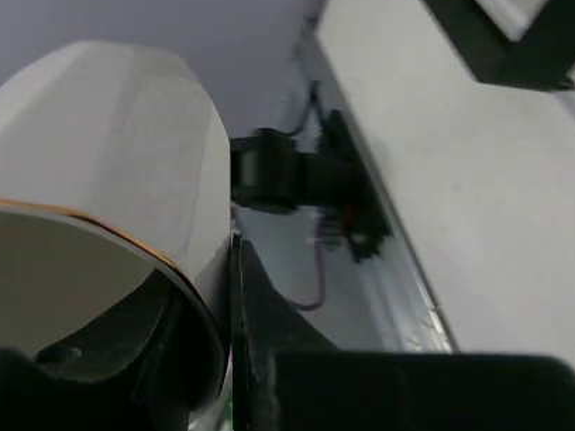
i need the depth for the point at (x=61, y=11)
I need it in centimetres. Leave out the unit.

72.7

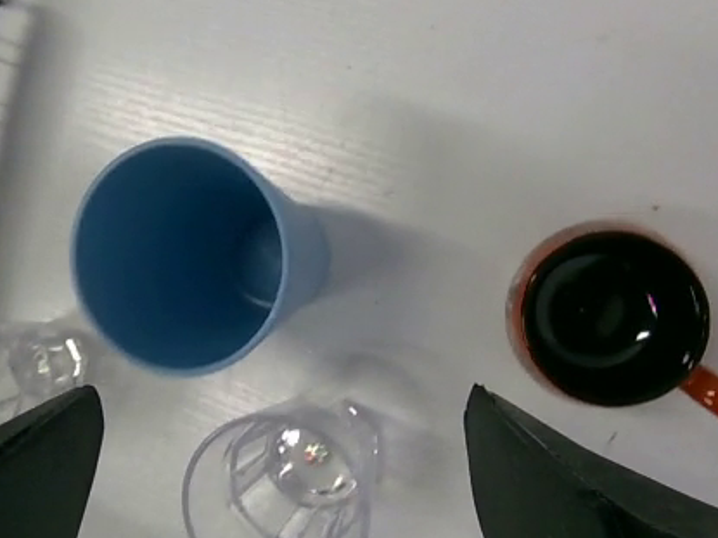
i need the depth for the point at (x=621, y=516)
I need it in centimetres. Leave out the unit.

8.3

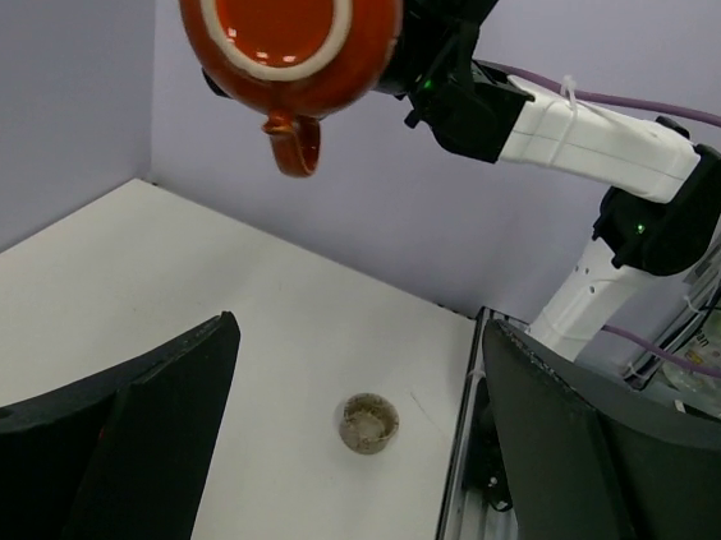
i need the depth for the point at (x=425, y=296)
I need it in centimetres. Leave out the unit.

97.7

